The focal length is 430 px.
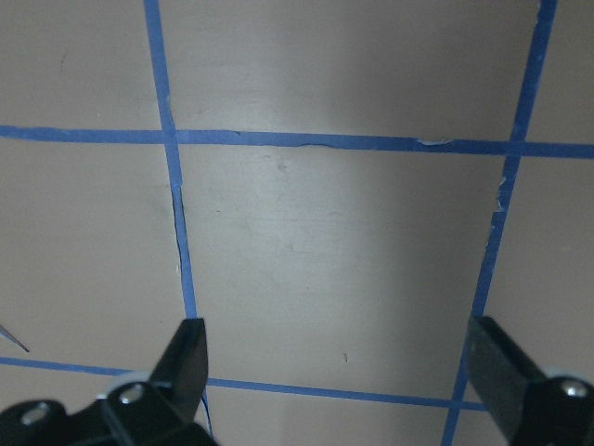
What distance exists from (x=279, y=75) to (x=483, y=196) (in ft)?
0.54

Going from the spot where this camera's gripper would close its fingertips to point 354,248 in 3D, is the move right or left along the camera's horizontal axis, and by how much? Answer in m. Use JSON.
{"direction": "right", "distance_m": 0.027}

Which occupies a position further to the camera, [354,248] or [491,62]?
[354,248]

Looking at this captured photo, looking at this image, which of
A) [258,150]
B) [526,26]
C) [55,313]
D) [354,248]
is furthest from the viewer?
[55,313]

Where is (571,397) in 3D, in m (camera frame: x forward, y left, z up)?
(0.095, -0.059, -0.039)

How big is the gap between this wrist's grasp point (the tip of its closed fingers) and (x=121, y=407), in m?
0.08

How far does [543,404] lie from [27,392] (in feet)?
1.67

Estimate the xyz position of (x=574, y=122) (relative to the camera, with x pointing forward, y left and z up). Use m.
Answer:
(0.278, -0.174, 0.064)

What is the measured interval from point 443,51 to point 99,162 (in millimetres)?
255

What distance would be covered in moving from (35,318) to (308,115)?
31.9 centimetres

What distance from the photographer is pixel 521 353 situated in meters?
0.12

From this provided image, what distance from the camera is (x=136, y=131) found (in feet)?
1.03

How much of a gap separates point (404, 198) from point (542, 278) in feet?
0.41

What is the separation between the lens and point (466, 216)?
0.31 metres

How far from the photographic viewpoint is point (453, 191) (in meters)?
0.31

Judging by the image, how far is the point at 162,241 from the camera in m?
0.35

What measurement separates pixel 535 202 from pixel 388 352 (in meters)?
0.17

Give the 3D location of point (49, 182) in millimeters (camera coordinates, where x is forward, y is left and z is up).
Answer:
(339, 200, 30)

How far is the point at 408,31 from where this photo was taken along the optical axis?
0.27 meters

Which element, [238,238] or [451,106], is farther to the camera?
[238,238]

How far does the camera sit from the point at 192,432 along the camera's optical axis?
7.9cm

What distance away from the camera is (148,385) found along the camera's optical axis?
0.342 feet

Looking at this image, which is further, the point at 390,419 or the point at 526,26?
the point at 390,419

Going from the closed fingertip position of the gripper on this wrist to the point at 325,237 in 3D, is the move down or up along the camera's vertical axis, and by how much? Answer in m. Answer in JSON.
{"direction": "up", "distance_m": 0.026}

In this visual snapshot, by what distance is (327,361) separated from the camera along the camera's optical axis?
38.6 cm

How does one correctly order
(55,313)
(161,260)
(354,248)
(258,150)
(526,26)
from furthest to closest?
(55,313)
(161,260)
(354,248)
(258,150)
(526,26)

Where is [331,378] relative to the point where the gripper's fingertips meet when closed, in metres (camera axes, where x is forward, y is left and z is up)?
(0.235, -0.013, -0.104)
